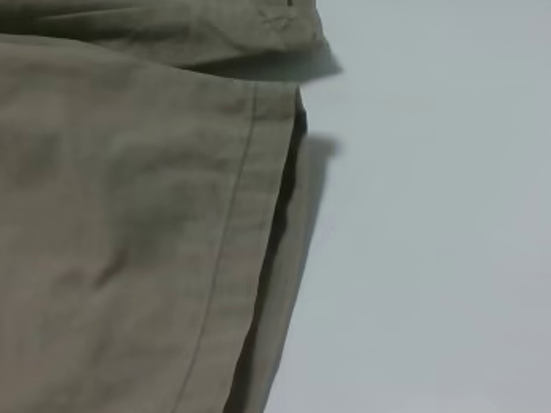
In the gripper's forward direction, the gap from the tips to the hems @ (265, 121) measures 12.5 inches.
